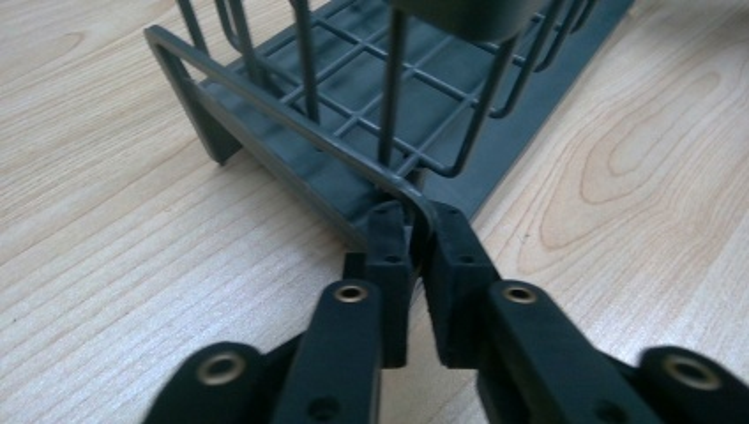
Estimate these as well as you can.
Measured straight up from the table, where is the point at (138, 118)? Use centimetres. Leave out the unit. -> 0.0
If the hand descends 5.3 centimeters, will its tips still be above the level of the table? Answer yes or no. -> no
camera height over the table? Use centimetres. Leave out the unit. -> 12.1
